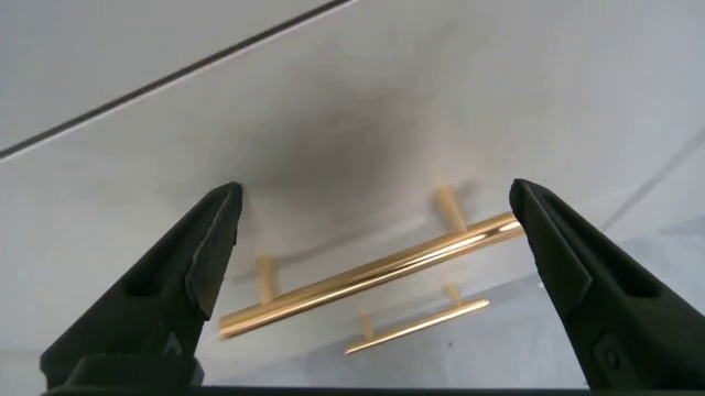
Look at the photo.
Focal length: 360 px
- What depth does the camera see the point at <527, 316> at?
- I'd say 0.529m.
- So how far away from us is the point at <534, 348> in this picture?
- Maybe 0.508m.
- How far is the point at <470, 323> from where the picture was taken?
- Somewhere near 0.550m.
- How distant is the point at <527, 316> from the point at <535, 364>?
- About 0.066m apart.
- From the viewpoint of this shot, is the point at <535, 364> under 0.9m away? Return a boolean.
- true
